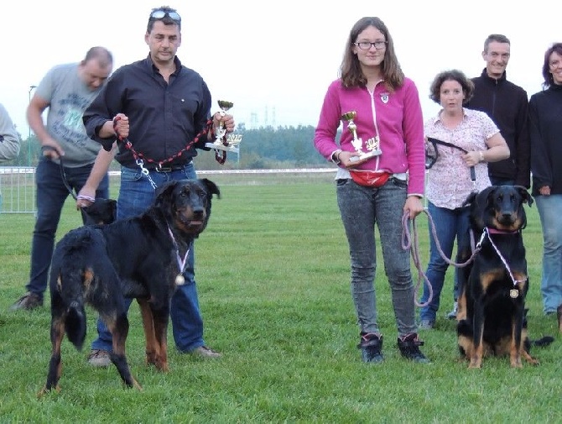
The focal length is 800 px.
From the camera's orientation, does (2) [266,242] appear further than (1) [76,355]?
Yes

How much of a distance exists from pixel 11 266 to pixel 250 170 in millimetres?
34266

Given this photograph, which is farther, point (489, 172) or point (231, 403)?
point (489, 172)

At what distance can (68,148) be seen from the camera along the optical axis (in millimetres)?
7305

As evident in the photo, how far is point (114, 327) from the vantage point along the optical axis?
4.76m

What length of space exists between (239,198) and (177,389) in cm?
2260

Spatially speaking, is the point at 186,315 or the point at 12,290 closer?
the point at 186,315

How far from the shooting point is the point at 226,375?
5039 millimetres

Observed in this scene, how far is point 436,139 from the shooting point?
267 inches

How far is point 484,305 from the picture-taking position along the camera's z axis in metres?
5.66

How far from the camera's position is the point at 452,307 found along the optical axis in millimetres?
7836

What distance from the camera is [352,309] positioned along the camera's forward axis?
24.8 ft

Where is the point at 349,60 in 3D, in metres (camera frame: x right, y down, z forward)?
(0.47, -1.03, 5.43)

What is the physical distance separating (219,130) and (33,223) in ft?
40.9

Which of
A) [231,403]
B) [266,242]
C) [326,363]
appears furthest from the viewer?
[266,242]

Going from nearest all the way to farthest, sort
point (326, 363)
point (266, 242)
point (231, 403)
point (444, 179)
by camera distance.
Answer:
point (231, 403) < point (326, 363) < point (444, 179) < point (266, 242)

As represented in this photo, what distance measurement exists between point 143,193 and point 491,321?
2658 millimetres

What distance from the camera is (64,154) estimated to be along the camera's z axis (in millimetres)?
7309

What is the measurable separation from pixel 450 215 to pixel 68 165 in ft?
11.5

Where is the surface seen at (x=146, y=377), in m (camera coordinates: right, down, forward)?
(-0.85, 1.05, 5.04)

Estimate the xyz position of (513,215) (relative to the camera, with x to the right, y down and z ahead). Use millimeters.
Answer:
(1634, 24, 5598)

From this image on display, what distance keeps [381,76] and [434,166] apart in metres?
1.66

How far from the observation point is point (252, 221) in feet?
57.5
